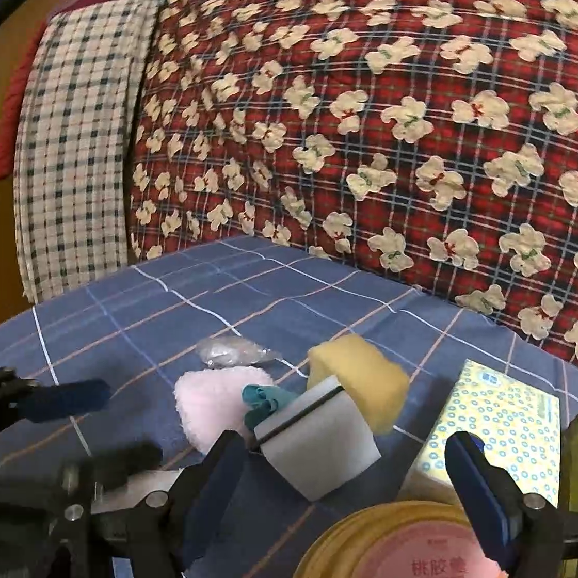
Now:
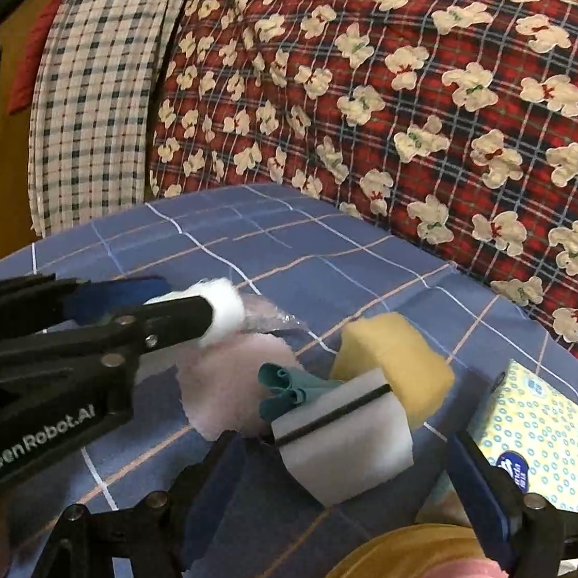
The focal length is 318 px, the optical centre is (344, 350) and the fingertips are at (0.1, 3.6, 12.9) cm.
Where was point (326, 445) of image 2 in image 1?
[298, 441]
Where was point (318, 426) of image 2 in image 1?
[288, 425]
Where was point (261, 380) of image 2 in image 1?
[245, 398]
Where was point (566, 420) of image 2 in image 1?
[523, 402]
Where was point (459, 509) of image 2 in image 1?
[427, 488]
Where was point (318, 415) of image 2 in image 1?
[288, 417]
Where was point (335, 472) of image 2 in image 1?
[310, 465]
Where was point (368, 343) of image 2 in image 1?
[330, 363]
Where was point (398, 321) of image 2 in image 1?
[355, 340]
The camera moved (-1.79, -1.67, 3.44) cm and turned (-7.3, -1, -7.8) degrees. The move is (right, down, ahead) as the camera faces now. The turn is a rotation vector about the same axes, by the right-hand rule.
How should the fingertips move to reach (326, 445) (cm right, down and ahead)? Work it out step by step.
In image 1: (298, 441)
Lens distortion: small
With the camera's turn undone = (298, 441) rotated by (7.3, 1, 7.8) degrees = (296, 392)
Disparity in y = 392 - 445 = -53 px
Pixels from centre = 392 - 350 = 42 px
Depth = (focal length × move down - pixels from centre × move ahead) / disparity = (318 × (-1.67) - 42 × 3.44) / (-53) = (-531.06 - 144.48) / (-53) = -675.54 / (-53) = 12.7 cm
Right of the camera = (x - centre x) × depth / focal length = (326 - 344) × 12.7 / 318 = -0.7 cm
Down from the camera = (y - centre y) × depth / focal length = (445 - 350) × 12.7 / 318 = 3.8 cm
Offset = (right, down, depth) - fingertips = (-0.7, 3.8, 12.7) - (0.1, 3.6, 12.9) = (-0.8, 0.2, -0.2) cm
Between the fingers? yes
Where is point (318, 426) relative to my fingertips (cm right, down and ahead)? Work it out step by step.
In image 1: (288, 425)
Lens distortion: small
With the camera's turn undone = (288, 425) rotated by (7.3, 1, 7.8) degrees = (288, 376)
Disparity in y = 376 - 426 = -50 px
Pixels from centre = 376 - 350 = 26 px
Depth = (focal length × move down - pixels from centre × move ahead) / disparity = (318 × (-1.67) - 26 × 3.44) / (-50) = (-531.06 - 89.44) / (-50) = -620.5 / (-50) = 12.4 cm
Right of the camera = (x - centre x) × depth / focal length = (318 - 344) × 12.4 / 318 = -1.0 cm
Down from the camera = (y - centre y) × depth / focal length = (426 - 350) × 12.4 / 318 = 3.0 cm
Offset = (right, down, depth) - fingertips = (-1.0, 3.0, 12.4) - (0.1, 3.6, 12.9) = (-1.1, -0.6, -0.5) cm
Between the fingers? yes
